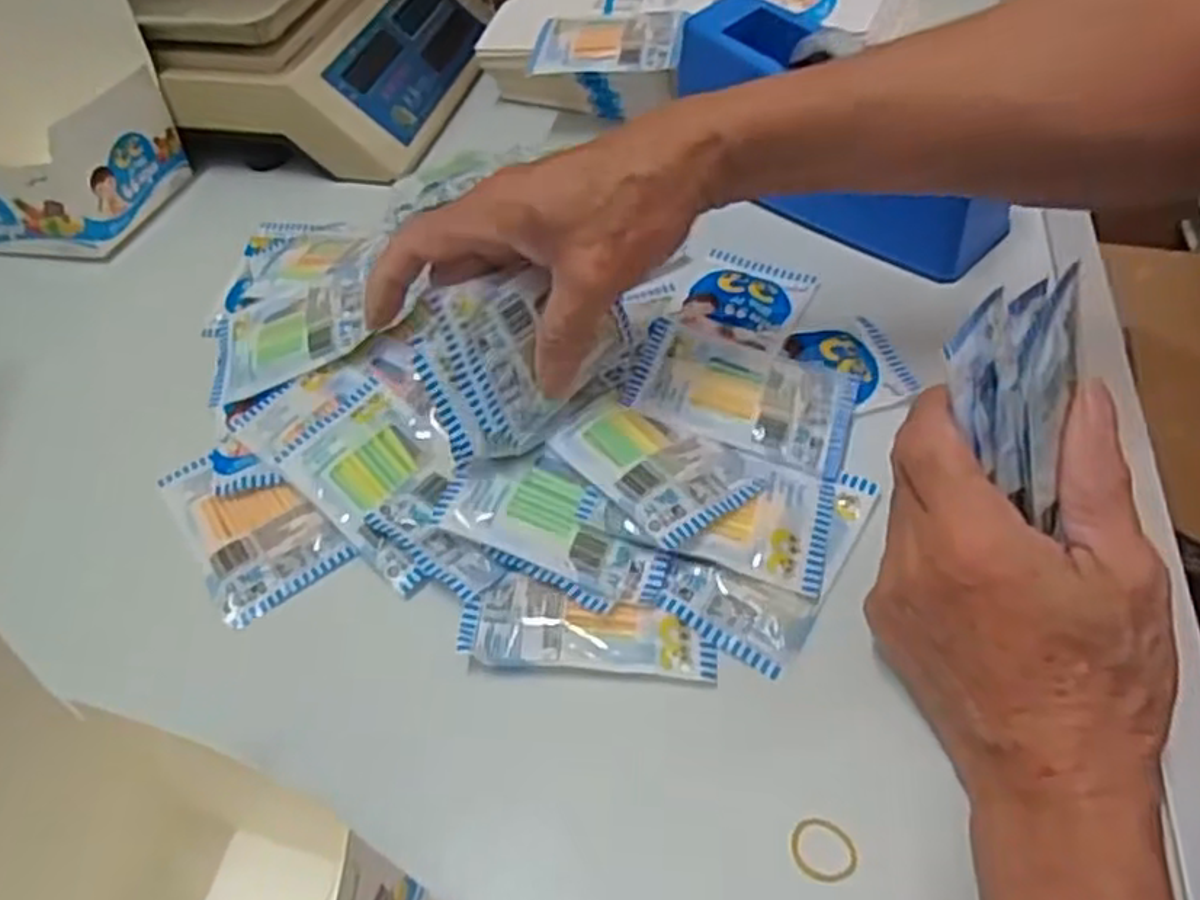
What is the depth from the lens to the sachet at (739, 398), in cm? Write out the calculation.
Edges: (634, 356), (849, 433)
Actual size across the view ≈ 10.8 cm
Apparent size = √((849 − 634)² + (433 − 356)²) = 228 px
Focal length ≈ 930 px
Distance = focal length × actual size ÷ apparent size = 930 × 10.8 ÷ 228 = 44.1 cm
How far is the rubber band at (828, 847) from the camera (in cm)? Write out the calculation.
Edges: (789, 851), (857, 851)
Actual size across the view ≈ 2.3 cm
Apparent size = 857 − 789 = 68 px
Distance = focal length × actual size ÷ apparent size = 930 × 2.3 ÷ 68 = 31.5 cm
